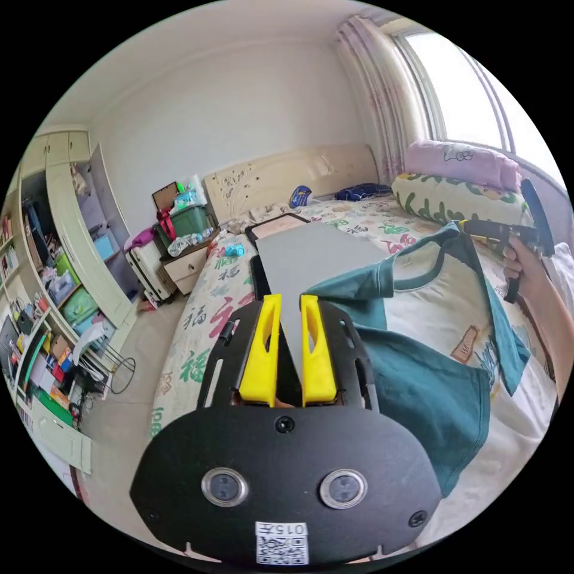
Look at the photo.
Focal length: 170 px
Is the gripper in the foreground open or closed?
It is open.
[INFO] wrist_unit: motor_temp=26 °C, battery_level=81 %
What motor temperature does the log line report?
The log line reports a motor temperature of 26 °C.
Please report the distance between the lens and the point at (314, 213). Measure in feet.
7.3 feet
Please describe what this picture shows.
The picture is a fisheye view of a bedroom in which a gripper is positioned over a bed with a garment laid out on it, with cluttered shelves to the left and a bright window to the right.
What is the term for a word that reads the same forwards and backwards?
A palindrome.
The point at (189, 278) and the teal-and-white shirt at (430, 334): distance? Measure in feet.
10.1 feet
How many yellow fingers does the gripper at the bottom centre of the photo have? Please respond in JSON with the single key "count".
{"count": 2}
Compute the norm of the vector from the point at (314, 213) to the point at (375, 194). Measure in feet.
4.8 feet
